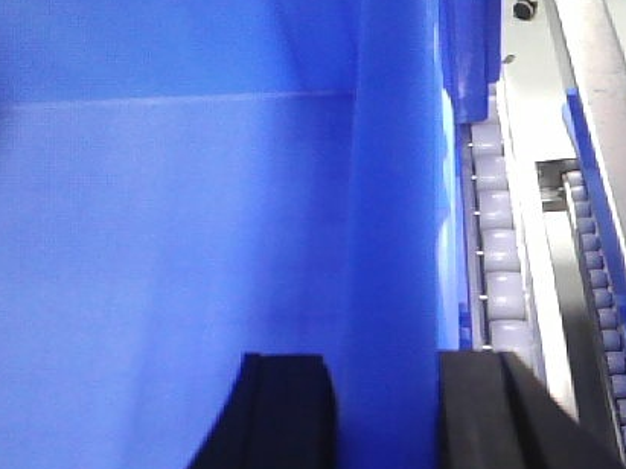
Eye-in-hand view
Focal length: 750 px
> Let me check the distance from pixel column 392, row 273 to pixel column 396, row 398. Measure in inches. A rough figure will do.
1 inch.
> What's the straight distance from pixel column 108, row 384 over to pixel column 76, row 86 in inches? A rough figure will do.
6 inches.
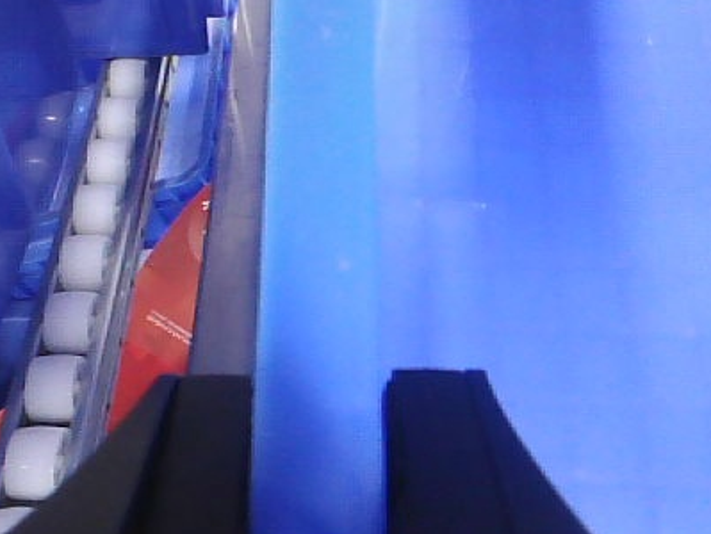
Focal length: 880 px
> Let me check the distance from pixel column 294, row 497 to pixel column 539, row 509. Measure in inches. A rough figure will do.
1 inch.
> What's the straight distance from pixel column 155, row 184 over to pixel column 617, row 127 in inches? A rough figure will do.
12 inches.
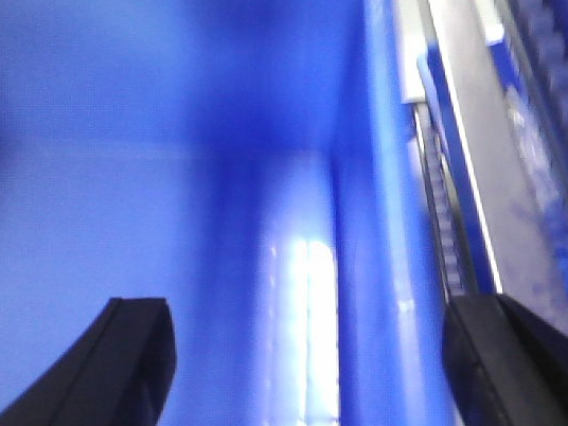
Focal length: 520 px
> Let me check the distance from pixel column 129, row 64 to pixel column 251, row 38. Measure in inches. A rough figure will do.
3 inches.
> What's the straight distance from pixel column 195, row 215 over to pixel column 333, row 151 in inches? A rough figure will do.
5 inches.
